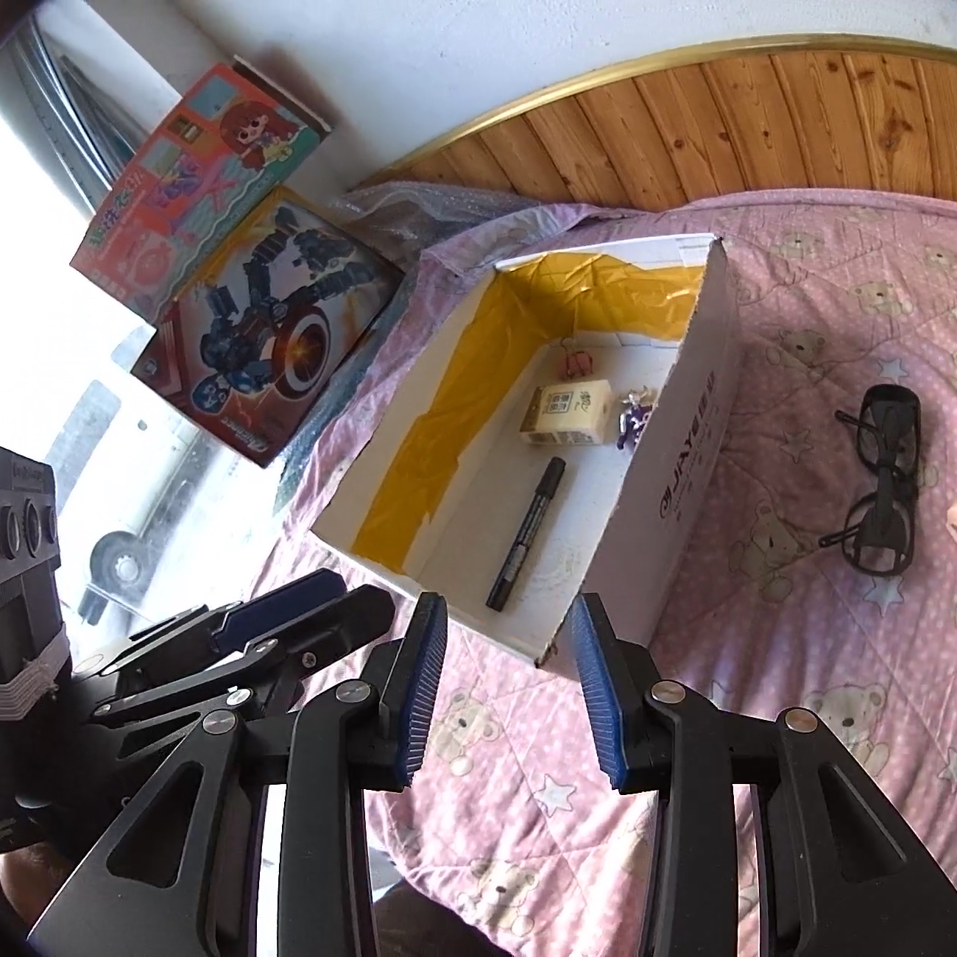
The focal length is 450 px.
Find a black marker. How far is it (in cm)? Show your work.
Location: (548, 483)
Opposite edges: (493, 608), (560, 458)
Size in pixels = √((560 − 493)² + (608 − 458)²) = 164 px
Physical size ≈ 13.4 cm
Depth = focal length × physical size / size in pixels = 450 × 13.4 / 164 = 36.8 cm
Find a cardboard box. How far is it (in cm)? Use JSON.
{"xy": [426, 509], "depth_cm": 40.3}
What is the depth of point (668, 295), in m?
0.341
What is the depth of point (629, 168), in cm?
51.2
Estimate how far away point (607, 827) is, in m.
0.212
